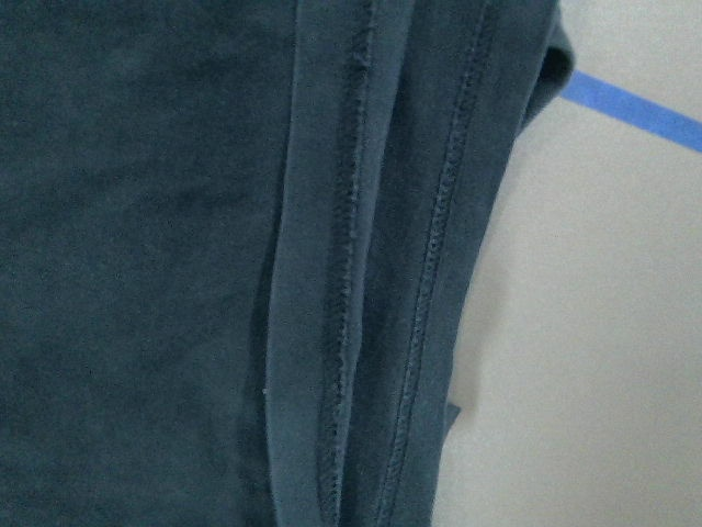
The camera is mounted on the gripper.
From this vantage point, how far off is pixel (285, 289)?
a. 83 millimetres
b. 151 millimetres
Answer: b
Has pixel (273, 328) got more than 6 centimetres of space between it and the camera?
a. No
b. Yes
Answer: b
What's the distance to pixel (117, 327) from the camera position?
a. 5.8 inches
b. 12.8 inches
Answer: a
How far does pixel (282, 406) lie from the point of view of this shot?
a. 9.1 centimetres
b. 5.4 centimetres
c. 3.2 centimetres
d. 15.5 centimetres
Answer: d
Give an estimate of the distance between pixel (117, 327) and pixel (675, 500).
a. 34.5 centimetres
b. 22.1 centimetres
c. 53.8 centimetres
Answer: b
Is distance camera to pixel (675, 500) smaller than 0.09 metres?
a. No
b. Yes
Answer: a
